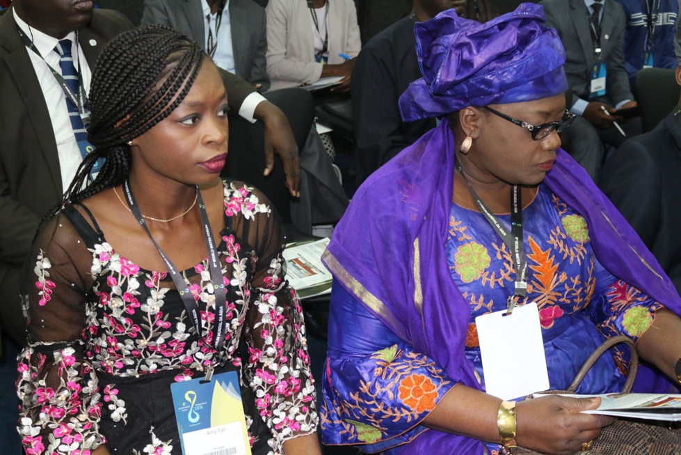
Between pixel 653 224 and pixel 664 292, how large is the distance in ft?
1.22

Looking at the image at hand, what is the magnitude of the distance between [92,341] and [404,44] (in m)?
2.28

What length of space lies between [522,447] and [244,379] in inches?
27.4

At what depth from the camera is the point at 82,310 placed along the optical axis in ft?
5.03

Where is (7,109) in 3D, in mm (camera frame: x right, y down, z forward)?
(-1198, -424, 2465)

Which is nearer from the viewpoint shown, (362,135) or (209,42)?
(362,135)

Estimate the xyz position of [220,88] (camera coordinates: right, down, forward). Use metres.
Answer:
(-0.26, -0.31, 1.50)

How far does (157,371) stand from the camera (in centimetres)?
160

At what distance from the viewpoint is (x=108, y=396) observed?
1586 mm

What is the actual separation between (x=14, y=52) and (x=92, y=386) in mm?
1543

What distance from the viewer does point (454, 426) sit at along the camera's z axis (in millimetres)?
1578

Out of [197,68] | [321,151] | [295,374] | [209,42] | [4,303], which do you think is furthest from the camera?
[209,42]

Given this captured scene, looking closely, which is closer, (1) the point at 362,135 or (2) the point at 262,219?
(2) the point at 262,219

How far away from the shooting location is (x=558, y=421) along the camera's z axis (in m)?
1.48

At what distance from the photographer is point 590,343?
1798 mm

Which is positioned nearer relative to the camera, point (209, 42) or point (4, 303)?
point (4, 303)

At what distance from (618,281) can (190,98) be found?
1.24 metres

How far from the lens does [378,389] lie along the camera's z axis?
159 cm

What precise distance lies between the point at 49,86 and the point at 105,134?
129 centimetres

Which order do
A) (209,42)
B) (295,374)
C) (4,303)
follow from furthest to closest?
(209,42)
(4,303)
(295,374)

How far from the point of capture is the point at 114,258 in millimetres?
1514

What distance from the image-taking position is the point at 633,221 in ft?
6.93

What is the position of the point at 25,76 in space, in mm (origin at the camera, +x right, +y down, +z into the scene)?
(-1160, -553, 2518)
